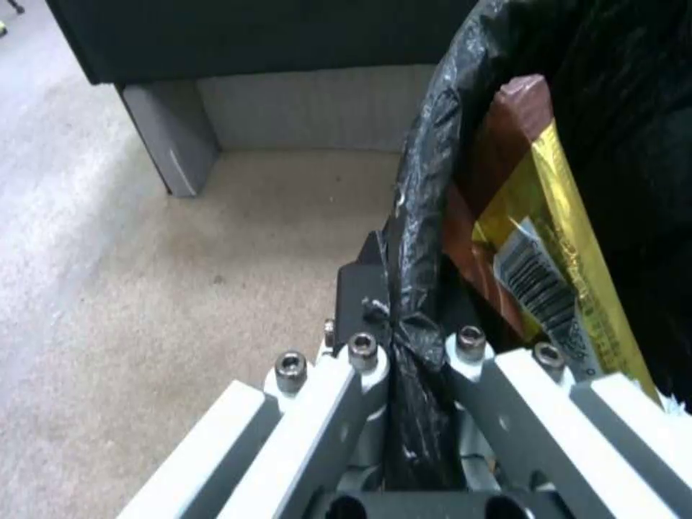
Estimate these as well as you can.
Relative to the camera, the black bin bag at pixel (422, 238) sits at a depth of 10.1 cm.
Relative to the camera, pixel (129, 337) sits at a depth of 52.6 cm.
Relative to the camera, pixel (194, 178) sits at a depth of 67.5 cm.
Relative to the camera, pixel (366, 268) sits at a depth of 11.7 cm.
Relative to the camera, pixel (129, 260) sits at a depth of 61.5 cm.
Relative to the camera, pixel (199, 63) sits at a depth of 49.7 cm.
